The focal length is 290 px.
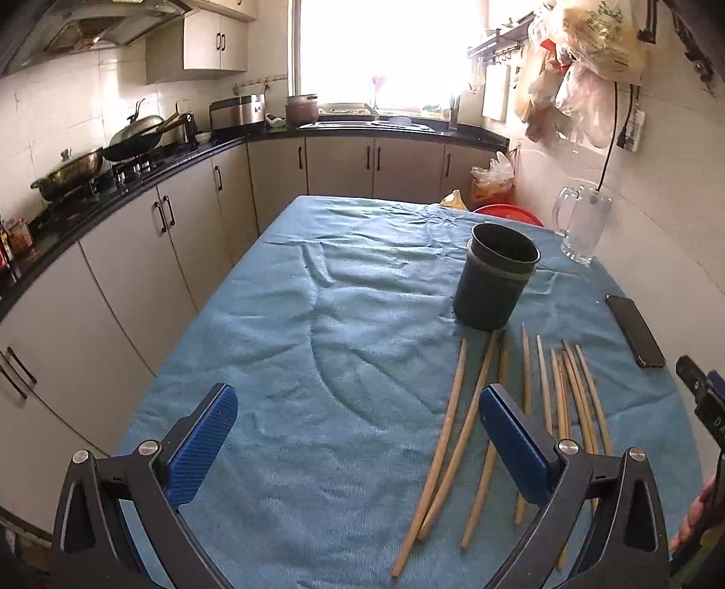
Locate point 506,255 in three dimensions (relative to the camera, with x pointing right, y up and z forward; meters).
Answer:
(0.170, 0.047, 0.305)

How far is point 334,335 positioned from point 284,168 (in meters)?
1.450

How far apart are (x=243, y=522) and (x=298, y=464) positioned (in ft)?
0.216

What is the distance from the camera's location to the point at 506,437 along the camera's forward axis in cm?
8.1

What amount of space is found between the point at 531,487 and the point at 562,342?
31.1 cm

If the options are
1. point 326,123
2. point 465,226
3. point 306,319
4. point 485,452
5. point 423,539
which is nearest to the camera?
point 423,539

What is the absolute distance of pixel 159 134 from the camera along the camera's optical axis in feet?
2.810

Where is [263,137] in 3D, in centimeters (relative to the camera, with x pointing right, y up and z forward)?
(-54.9, 87.8, 135.0)

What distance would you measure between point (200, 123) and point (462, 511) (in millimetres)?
2316

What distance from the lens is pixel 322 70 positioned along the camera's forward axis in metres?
1.581

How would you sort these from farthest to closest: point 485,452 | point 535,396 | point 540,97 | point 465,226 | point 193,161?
point 193,161 → point 540,97 → point 465,226 → point 535,396 → point 485,452

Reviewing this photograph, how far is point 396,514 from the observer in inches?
6.24

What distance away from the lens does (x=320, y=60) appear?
153.1 centimetres

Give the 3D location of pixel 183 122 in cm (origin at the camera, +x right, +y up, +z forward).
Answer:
(-72.8, 71.5, 84.1)

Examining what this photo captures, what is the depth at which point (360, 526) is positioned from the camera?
0.151 m

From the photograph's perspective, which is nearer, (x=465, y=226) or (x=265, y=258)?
(x=265, y=258)

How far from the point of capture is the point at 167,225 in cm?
88.4

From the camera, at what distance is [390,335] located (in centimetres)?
30.0

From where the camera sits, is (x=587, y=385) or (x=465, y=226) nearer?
(x=587, y=385)

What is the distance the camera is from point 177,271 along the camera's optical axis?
996 mm

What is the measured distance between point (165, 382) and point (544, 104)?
4.039ft

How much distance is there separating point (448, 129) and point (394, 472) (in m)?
1.865

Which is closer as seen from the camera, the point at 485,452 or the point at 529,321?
the point at 485,452
